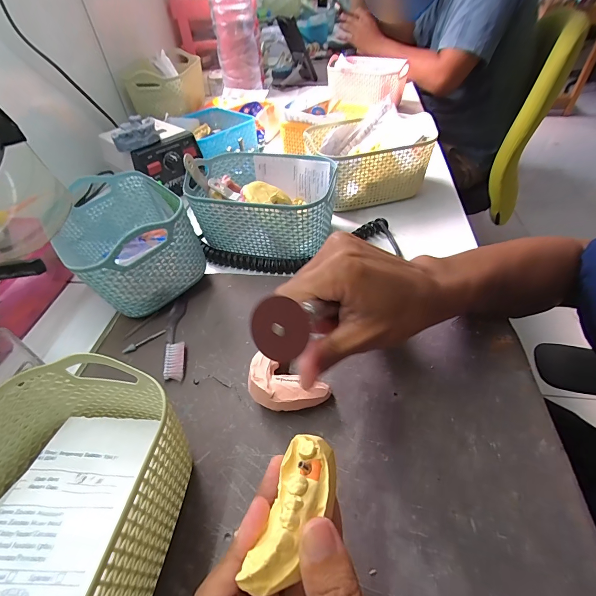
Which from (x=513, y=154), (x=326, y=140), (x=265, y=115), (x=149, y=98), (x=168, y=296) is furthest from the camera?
(x=513, y=154)

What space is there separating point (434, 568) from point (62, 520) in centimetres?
21.3

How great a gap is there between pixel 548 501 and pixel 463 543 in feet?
0.213

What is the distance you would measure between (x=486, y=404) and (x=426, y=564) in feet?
0.400

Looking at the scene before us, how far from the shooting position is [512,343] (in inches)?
11.78

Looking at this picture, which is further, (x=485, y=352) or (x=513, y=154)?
(x=513, y=154)

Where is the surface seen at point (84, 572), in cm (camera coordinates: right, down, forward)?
(-10.5, 13.5, 16.2)

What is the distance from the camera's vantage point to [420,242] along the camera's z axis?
423 millimetres

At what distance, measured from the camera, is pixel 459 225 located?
1.419ft

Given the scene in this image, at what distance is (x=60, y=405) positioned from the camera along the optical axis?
0.233 metres

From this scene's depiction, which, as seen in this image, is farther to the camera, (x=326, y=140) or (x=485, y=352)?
(x=326, y=140)

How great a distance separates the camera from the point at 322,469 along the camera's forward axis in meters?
0.160

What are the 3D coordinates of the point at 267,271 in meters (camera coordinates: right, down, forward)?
(-0.035, -0.030, 0.383)

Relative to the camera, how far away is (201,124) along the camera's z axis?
62.1 cm

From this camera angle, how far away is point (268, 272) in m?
0.383

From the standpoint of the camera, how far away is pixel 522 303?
0.317 metres

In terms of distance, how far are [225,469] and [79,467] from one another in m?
0.093

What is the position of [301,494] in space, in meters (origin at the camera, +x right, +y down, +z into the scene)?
(0.002, 0.087, 0.147)

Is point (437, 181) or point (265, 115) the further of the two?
point (265, 115)

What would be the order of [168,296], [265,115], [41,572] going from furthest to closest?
[265,115], [168,296], [41,572]

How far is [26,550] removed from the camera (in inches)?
6.73

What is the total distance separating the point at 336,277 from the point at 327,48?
48.66 inches

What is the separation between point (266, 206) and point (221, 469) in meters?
0.239
